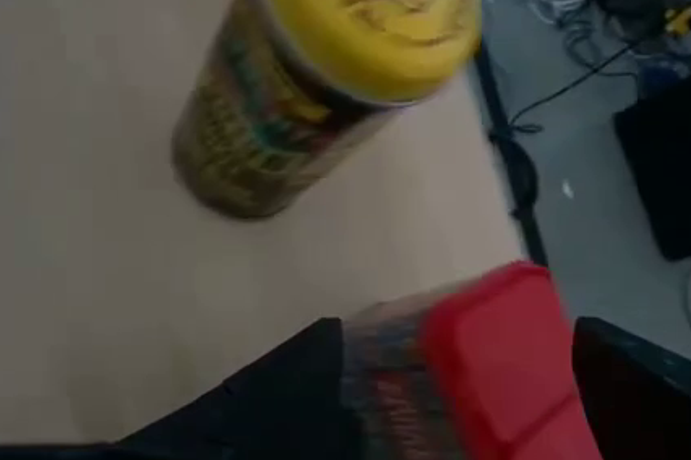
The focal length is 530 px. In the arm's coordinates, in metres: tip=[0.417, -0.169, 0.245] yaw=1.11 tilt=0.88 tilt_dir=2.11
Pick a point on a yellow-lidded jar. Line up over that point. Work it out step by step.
Yellow-lidded jar: at (347, 36)
Where the gripper would land: (288, 381)
Gap right in the image ≈ -0.035 m (measured in the arm's xy plane; from this camera angle, the point appears right of the landing spot)
Gap up in the image ≈ 0.052 m
Image right, in the arm's axes = (cos(yaw), sin(yaw)) = (cos(1.11), sin(1.11)) = (0.445, 0.896)
Image up, in the arm's axes = (-sin(yaw), cos(yaw)) = (-0.896, 0.445)
Move = gap right × image right + gap up × image up = -0.035 × (0.445, 0.896) + 0.052 × (-0.896, 0.445) = (-0.062, -0.008) m
New position = tip + move = (0.417, -0.169) + (-0.062, -0.008) = (0.355, -0.177) m
Distance to move = √((-0.062)² + (-0.008)²) = 0.063 m
Lined up before moving (within 0.02 m)? 0.063 ≥ 0.02, so no
